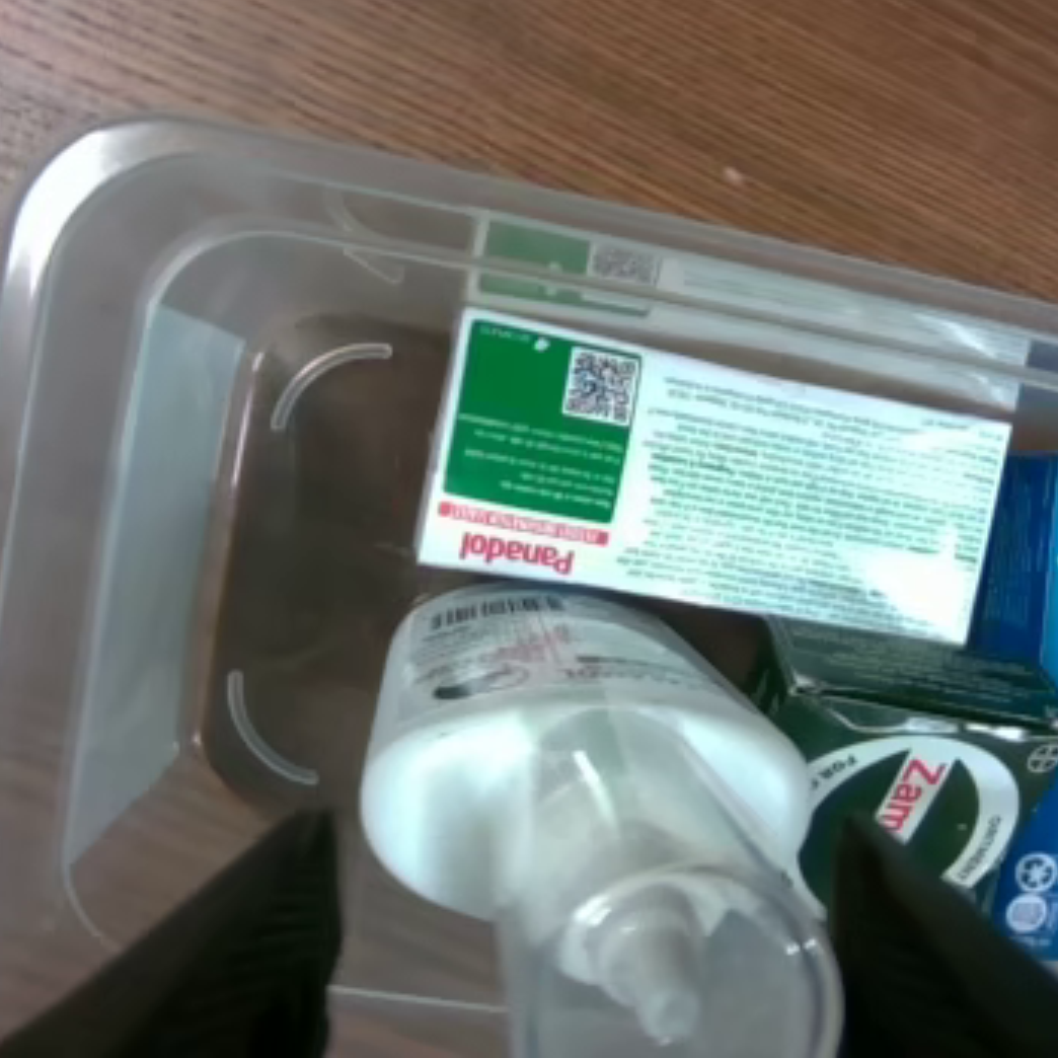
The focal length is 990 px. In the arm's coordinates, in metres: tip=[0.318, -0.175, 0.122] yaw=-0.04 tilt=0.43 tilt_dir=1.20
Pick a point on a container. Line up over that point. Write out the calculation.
Container: pixel (171, 354)
Going straight down, the gripper lands at: (578, 861)
Error right in the image ≈ -0.058 m
Error up in the image ≈ 0.056 m
Image right, in the arm's axes = (cos(yaw), sin(yaw)) = (cos(-0.04), sin(-0.04)) = (0.999, -0.040)
Image up, in the arm's axes = (-sin(yaw), cos(yaw)) = (0.040, 0.999)
Move = error right × image right + error up × image up = -0.058 × (0.999, -0.040) + 0.056 × (0.040, 0.999) = (-0.056, 0.058) m
Goal = tip + move = (0.318, -0.175) + (-0.056, 0.058) = (0.262, -0.117) m
Length of the move = √((-0.056)² + 0.058²) = 0.081 m
Lined up before moving (within 0.02 m)? 0.081 ≥ 0.02, so no
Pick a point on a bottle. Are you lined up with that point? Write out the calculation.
Bottle: pixel (582, 782)
Going straight down, the gripper lands at: (578, 861)
Error right in the image ≈ 0.003 m
Error up in the image ≈ 0.000 m
Image right, in the arm's axes = (cos(yaw), sin(yaw)) = (cos(-0.04), sin(-0.04)) = (0.999, -0.040)
Image up, in the arm's axes = (-sin(yaw), cos(yaw)) = (0.040, 0.999)
Move = error right × image right + error up × image up = 0.003 × (0.999, -0.040) + 0.000 × (0.040, 0.999) = (0.003, 0.000) m
Goal = tip + move = (0.318, -0.175) + (0.003, 0.000) = (0.321, -0.175) m
Length of the move = √(0.003² + 0.000²) = 0.003 m
Lined up (within 0.02 m)? 0.003 < 0.02, so yes
